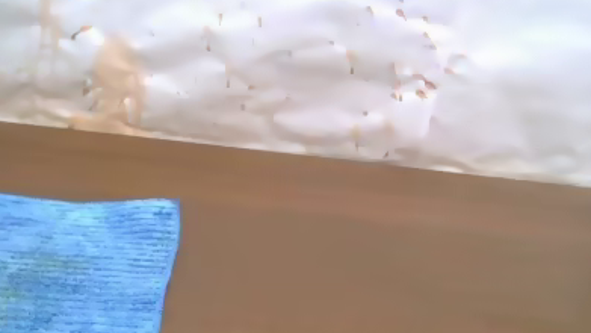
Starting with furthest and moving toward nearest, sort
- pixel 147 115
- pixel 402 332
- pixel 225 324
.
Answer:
pixel 147 115
pixel 402 332
pixel 225 324

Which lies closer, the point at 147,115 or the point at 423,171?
the point at 147,115

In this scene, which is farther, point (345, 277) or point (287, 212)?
point (287, 212)

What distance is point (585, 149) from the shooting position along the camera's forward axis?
2.258 feet

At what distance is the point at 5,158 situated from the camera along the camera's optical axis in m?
0.490

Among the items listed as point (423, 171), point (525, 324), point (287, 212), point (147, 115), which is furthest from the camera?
point (423, 171)

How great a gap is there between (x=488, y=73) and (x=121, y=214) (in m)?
0.464

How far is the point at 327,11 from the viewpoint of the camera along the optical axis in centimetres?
57.6

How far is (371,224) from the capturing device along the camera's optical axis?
1.668ft

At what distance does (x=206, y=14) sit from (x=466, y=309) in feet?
1.328

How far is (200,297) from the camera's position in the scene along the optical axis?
36.1cm

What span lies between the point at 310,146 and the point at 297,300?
0.289m

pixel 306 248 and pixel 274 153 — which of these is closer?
pixel 306 248

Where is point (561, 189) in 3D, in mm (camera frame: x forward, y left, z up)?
(679, -345, -32)

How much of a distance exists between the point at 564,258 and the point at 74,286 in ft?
1.538

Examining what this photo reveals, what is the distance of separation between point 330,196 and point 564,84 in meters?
0.335

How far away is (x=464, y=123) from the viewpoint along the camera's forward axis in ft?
2.138

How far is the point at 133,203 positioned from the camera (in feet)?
1.441

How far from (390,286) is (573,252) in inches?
9.29

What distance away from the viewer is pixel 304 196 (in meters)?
0.537

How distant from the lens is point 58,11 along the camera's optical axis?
53.7cm

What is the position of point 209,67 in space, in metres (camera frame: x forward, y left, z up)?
(0.583, 0.103, 0.117)

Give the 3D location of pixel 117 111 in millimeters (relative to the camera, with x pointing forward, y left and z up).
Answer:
(589, 219, 68)
